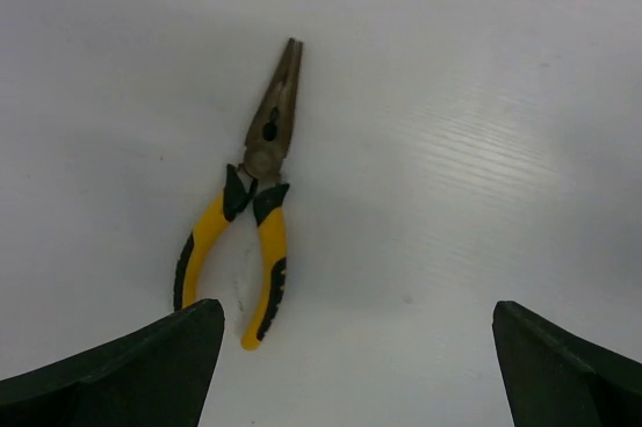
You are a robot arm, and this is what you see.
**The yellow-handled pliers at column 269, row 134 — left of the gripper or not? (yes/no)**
yes

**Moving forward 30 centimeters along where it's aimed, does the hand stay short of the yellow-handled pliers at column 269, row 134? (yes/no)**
no

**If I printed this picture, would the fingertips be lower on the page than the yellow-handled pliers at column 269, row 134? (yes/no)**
yes

